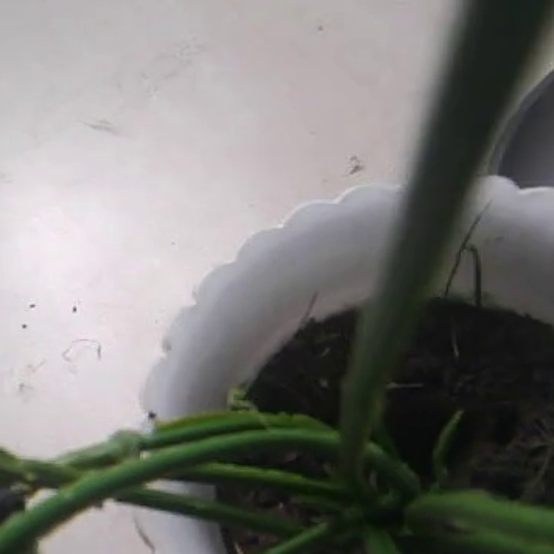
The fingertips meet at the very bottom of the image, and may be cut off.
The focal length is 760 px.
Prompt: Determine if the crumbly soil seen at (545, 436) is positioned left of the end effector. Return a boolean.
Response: False

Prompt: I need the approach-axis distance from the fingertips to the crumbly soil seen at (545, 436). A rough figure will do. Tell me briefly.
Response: Roughly 48 mm ahead of the tips.

